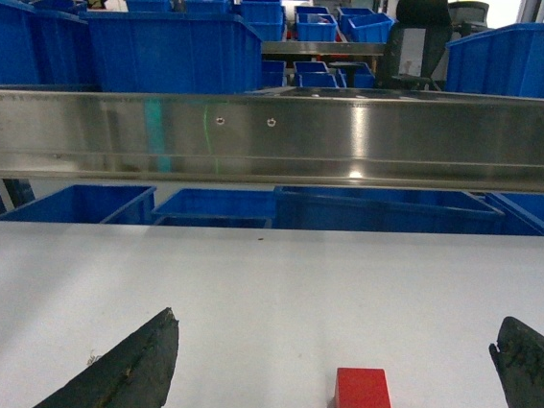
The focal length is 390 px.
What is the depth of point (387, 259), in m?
0.472
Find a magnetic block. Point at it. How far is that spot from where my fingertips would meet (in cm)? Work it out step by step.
Where the fingertips would meet: at (336, 324), depth ≈ 10.1 cm
Magnetic block: at (363, 402), depth ≈ 26.1 cm
Forward = object depth - fingertip depth = 26.1 - 10.1 = 16.0 cm
Right of the fingertips ≈ 3.2 cm
Down from the fingertips ≈ 9.0 cm
Straight-line distance = sqrt(forward^2 + right^2 + down^2) = sqrt(16.0^2 + 3.2^2 + 9.0^2) = 18.6 cm
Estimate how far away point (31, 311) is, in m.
0.380
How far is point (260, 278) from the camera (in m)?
0.430
